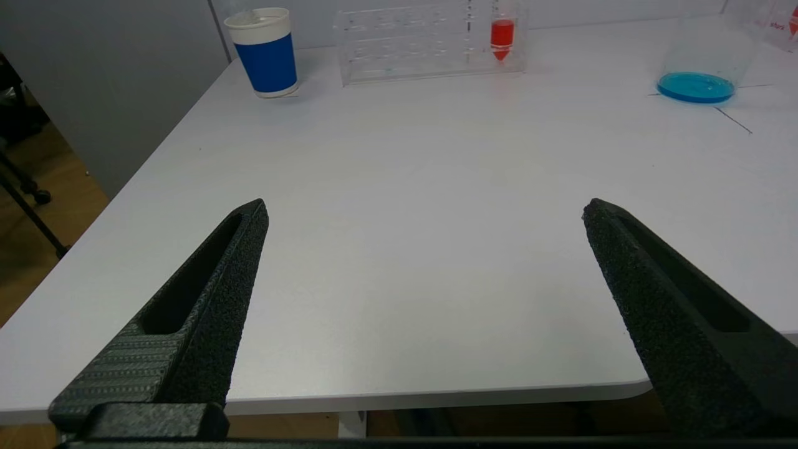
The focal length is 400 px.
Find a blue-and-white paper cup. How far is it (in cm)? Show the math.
Location: (265, 50)
Endpoints: (239, 57), (294, 49)
Span in the image = sqrt((294 - 239)^2 + (57 - 49)^2) = 56 px
Real span ≈ 6.8 cm
Depth = focal length * real span / span in the image = 400 * 6.8 / 56 = 48.6 cm
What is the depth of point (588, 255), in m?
0.28
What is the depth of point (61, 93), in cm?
80.0
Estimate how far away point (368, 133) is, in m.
0.44
